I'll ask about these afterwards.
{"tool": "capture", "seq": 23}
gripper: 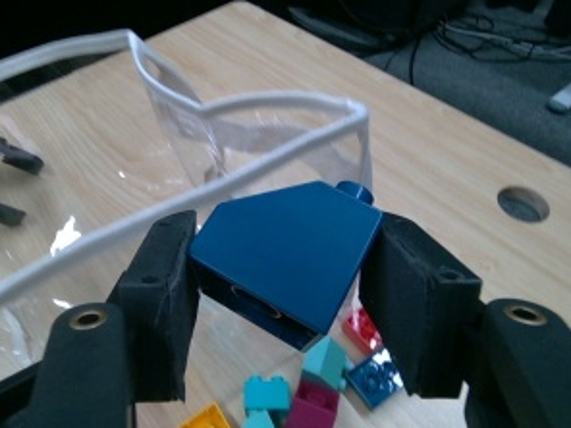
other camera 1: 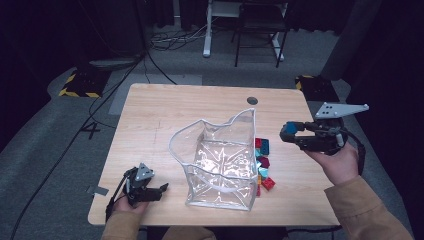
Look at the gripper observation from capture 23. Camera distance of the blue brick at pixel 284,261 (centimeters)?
approx. 8.7 cm

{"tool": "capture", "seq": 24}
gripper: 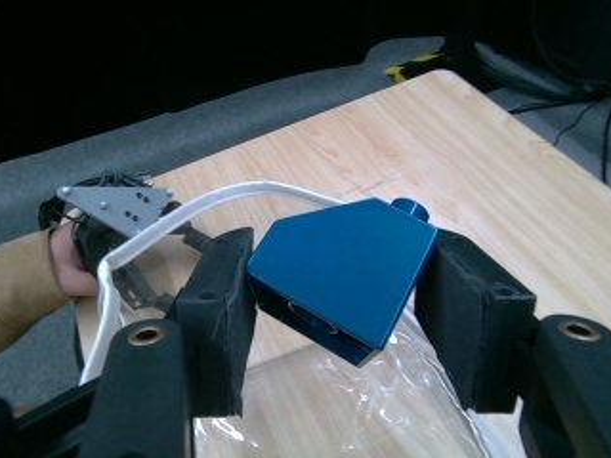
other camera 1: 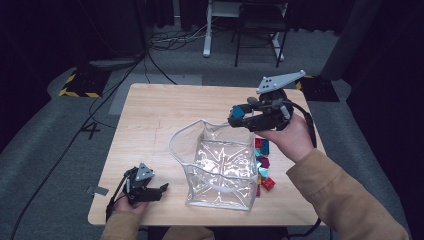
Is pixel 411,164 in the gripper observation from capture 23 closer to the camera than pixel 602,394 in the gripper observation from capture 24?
no

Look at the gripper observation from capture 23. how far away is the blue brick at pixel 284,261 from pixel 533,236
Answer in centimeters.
approx. 41.7 cm

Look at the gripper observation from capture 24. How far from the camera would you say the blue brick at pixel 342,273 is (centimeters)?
approx. 8.8 cm

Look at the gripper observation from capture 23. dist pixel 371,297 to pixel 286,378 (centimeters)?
approx. 25.7 cm

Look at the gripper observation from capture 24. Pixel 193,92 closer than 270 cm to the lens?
yes

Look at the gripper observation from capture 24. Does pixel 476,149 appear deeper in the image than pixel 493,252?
yes

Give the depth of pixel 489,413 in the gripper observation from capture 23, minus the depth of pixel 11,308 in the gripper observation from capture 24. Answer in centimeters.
-31.5 cm

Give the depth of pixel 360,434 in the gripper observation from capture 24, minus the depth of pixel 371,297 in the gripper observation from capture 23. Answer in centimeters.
24.4 cm

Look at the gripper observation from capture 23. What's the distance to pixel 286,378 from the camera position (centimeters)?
approx. 33.1 cm

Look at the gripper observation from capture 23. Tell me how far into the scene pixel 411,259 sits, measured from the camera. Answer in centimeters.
approx. 8.2 cm

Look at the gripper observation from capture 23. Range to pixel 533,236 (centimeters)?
approx. 42.9 cm

